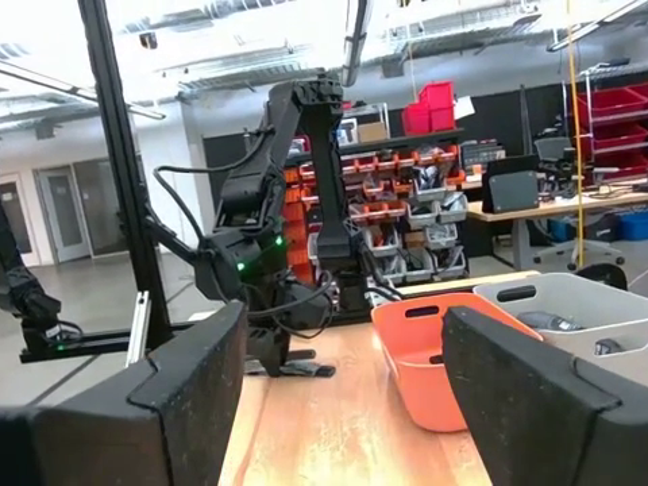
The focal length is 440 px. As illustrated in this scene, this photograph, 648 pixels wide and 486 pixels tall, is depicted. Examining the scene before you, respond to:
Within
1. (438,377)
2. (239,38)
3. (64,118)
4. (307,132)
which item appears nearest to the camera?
(438,377)

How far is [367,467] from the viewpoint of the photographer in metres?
0.391

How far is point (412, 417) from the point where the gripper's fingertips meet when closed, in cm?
37.5

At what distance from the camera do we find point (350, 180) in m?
2.364

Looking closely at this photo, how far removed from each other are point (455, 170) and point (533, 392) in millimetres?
2364

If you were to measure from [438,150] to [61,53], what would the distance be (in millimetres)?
3604

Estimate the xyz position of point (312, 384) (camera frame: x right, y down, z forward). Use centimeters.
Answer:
(-1.5, 18.0, 55.8)

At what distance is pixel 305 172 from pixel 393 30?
103.73 inches

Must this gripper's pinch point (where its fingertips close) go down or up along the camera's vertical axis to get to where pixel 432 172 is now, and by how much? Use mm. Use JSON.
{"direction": "up", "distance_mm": 375}

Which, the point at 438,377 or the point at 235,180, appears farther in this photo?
the point at 235,180

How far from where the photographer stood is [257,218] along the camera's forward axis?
52.8 centimetres

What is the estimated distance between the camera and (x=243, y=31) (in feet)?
13.383

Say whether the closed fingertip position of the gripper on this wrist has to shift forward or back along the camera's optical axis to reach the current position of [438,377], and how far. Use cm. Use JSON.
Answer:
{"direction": "forward", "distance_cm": 29.4}

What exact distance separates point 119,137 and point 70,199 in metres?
4.683

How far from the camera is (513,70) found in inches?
186.62

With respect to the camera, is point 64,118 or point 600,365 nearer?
point 600,365

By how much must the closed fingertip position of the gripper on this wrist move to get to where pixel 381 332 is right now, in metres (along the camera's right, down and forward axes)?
(0.069, 0.097, 0.465)

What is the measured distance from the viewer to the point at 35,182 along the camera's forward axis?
4.610m

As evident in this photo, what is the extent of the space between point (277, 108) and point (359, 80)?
14.690 ft

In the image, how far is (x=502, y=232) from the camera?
3.647 meters

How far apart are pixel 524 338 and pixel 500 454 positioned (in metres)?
0.022

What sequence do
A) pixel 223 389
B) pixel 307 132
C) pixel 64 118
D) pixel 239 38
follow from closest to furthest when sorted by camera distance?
pixel 223 389
pixel 307 132
pixel 239 38
pixel 64 118

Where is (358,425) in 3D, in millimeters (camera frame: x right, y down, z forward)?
(35, 190, 455)

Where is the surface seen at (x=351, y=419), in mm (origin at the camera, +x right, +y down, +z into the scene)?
(29, 189, 471)

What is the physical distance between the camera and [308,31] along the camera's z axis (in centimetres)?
421.9

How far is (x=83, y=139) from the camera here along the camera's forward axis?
4675 mm

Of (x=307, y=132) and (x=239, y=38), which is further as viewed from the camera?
(x=239, y=38)
